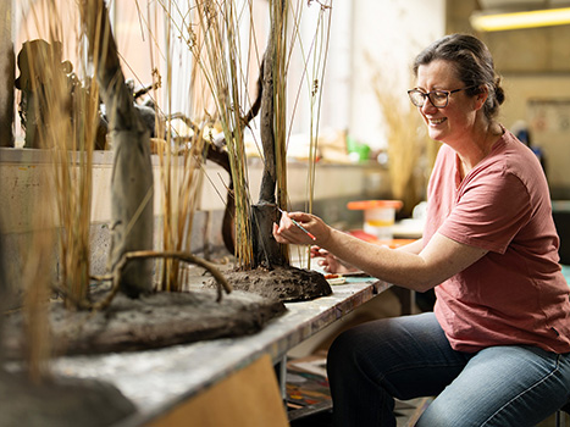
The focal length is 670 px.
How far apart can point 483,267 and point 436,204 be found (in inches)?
11.4

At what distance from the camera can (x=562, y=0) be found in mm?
5431

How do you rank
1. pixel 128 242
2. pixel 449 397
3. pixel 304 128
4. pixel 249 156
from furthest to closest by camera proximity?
pixel 304 128 > pixel 249 156 > pixel 449 397 > pixel 128 242

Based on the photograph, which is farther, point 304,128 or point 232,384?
point 304,128

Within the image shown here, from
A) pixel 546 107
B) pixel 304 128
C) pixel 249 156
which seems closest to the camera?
pixel 249 156

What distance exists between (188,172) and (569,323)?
1.05 metres

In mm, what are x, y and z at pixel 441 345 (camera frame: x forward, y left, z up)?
(1820, -424, -359)

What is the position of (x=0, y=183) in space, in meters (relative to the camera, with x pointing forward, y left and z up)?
(1.39, 0.59, 0.06)

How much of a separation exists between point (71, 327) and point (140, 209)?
0.25 m

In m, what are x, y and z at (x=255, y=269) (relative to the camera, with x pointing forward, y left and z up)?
(1.63, 0.07, -0.13)

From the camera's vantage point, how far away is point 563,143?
24.1 ft

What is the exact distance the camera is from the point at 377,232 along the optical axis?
10.6 feet

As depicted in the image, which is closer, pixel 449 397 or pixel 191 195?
pixel 191 195

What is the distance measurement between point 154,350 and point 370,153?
13.4ft

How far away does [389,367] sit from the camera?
1791 mm

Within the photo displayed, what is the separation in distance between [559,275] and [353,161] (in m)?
2.78

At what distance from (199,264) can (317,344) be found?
239 cm

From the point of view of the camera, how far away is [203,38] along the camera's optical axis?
1.55 meters

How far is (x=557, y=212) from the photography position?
620 centimetres

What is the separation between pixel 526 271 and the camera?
5.51ft

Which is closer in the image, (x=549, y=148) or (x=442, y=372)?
(x=442, y=372)

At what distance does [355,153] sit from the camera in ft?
15.6

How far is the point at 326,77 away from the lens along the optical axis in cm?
540
